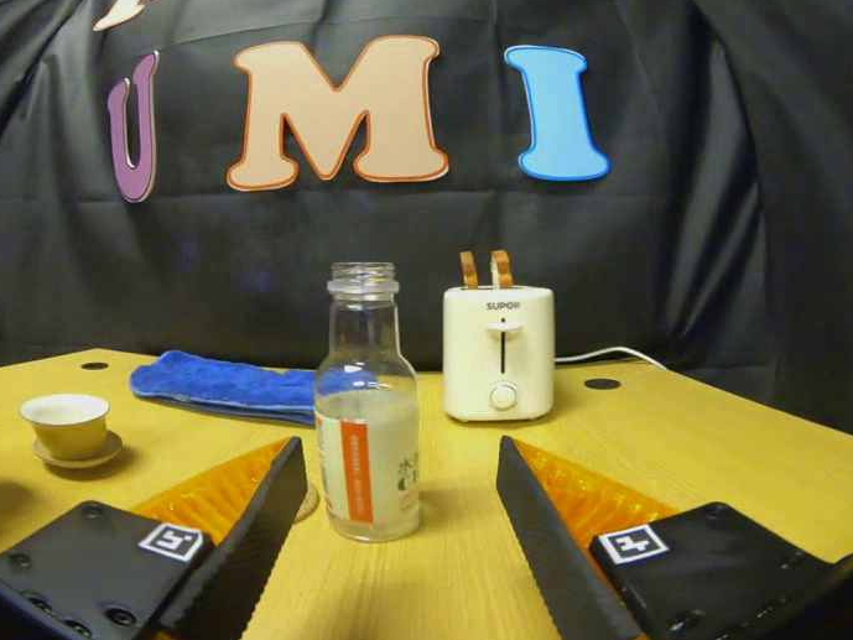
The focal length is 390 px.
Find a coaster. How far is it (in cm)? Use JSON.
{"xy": [114, 440], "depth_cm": 25.0}
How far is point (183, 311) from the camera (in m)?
0.646
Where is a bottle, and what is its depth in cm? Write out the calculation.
Position in the image: (367, 384)
Opposite edges: (314, 405), (417, 398)
Span in the image = √((417 - 314)² + (405 - 398)²) = 103 px
Physical span ≈ 5.9 cm
Distance from the camera = focal length · physical span / span in the image = 390 · 5.9 / 103 = 22.3 cm
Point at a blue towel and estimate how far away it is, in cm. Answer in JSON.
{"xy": [224, 388], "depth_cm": 41.5}
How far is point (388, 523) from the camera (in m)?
0.201
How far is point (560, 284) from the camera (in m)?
0.628
